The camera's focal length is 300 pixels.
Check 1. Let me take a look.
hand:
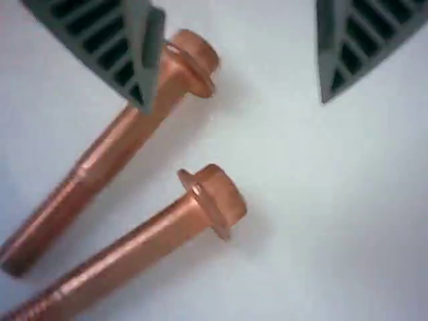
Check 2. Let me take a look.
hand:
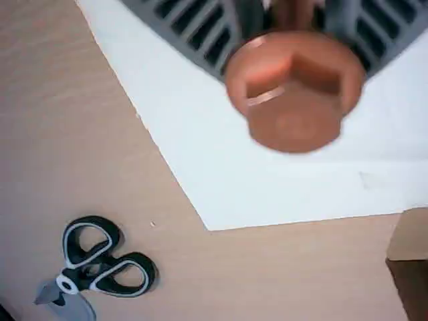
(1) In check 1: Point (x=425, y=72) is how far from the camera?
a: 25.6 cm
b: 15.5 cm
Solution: b
